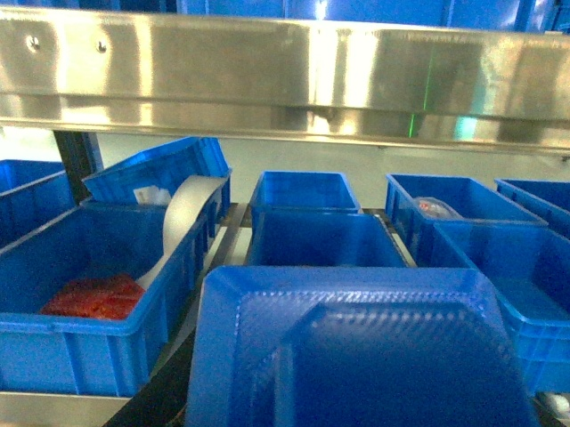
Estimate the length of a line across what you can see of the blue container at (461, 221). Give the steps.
True size: about 47.6 cm
Opposite edges: (389, 219), (545, 224)
Size in pixels = sqrt((545 - 389)^2 + (224 - 219)^2) = 156 px
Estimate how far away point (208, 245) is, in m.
1.038
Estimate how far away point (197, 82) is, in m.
0.288
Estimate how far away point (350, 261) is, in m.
1.034
